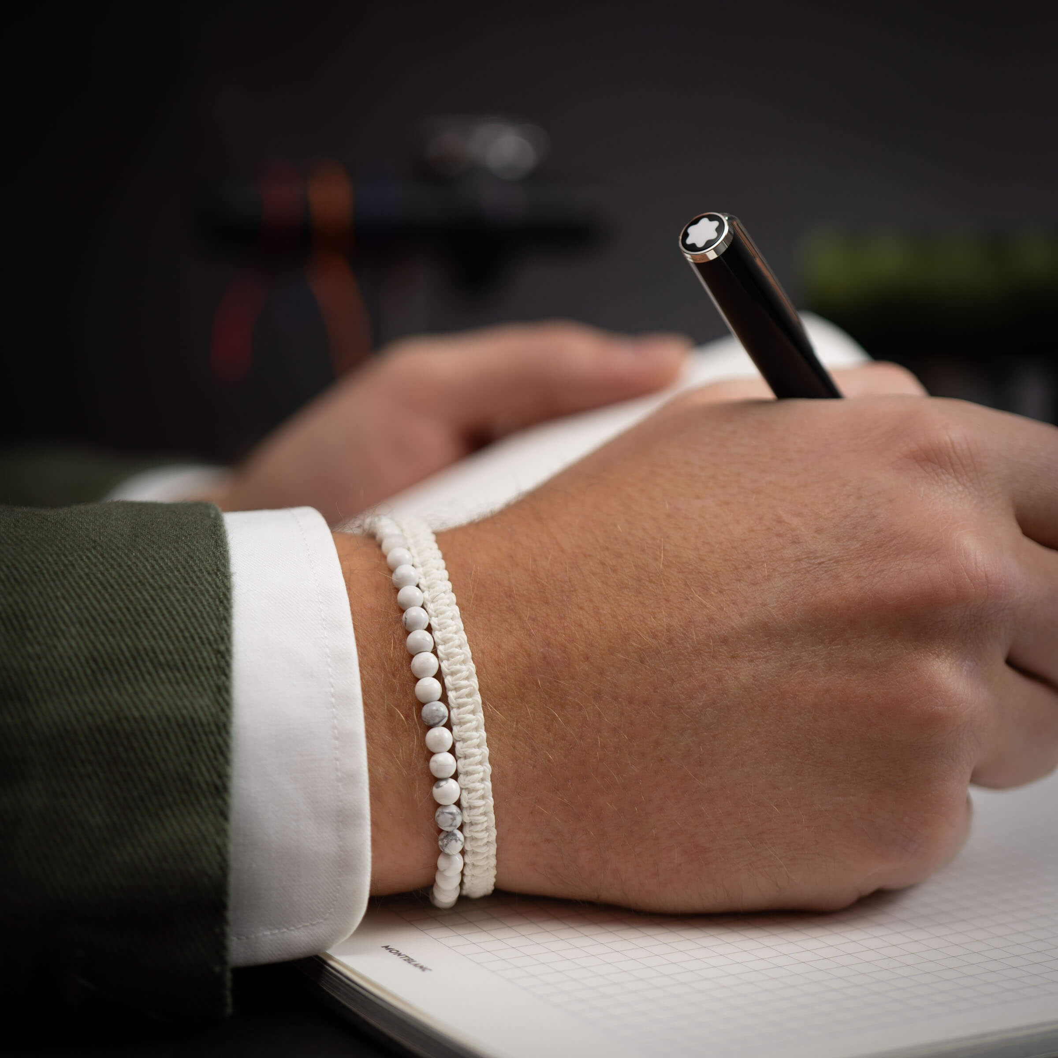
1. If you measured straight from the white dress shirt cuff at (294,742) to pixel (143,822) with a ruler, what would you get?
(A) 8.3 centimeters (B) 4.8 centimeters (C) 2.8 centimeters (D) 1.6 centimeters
C
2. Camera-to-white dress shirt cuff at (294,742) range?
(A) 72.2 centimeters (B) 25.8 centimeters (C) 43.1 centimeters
B
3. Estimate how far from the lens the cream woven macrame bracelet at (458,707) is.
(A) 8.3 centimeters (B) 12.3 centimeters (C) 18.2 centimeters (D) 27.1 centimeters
D
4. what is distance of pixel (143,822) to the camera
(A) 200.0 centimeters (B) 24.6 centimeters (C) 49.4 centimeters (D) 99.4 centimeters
B
